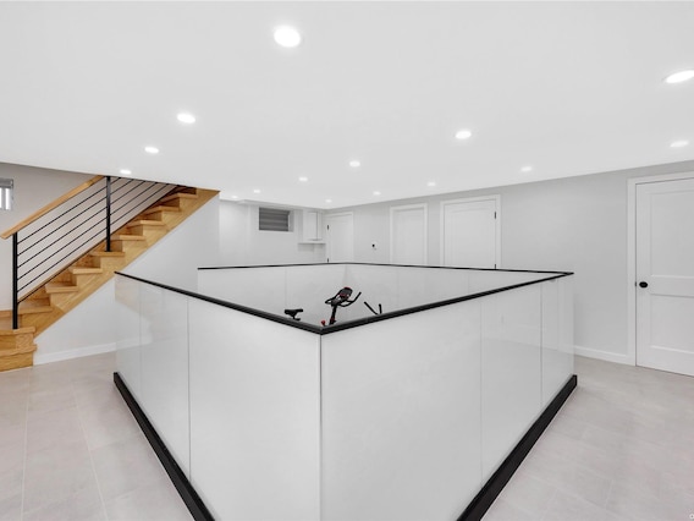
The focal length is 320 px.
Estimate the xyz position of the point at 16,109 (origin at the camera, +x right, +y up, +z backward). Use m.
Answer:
(-2.40, 1.09, -2.26)

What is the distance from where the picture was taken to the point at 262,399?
119cm

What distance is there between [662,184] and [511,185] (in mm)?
1662

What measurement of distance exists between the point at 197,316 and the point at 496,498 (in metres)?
1.93

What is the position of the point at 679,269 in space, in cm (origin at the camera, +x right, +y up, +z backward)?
(375, -10, -366)

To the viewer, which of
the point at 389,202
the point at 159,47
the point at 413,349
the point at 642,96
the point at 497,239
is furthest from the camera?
the point at 389,202

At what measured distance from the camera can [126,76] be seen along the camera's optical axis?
1.84 meters

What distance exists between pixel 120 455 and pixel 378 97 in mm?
2953

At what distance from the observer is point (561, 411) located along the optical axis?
109 inches

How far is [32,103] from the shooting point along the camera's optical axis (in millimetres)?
2174

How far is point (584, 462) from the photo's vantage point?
2.11 metres

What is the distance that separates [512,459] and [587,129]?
2573mm

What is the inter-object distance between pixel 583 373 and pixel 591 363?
1.54 feet

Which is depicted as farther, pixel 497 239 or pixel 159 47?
pixel 497 239

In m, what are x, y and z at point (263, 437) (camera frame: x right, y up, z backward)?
(-0.32, -0.66, -1.19)

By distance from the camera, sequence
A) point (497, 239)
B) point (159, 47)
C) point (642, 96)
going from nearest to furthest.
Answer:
point (159, 47), point (642, 96), point (497, 239)

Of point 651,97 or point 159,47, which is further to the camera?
point 651,97

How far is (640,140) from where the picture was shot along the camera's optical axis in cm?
291

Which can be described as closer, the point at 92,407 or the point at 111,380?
the point at 92,407

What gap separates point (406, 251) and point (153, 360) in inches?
196

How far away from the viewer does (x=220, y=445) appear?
144 cm

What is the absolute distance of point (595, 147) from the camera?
3101 mm

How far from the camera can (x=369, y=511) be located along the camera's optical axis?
1.10 m
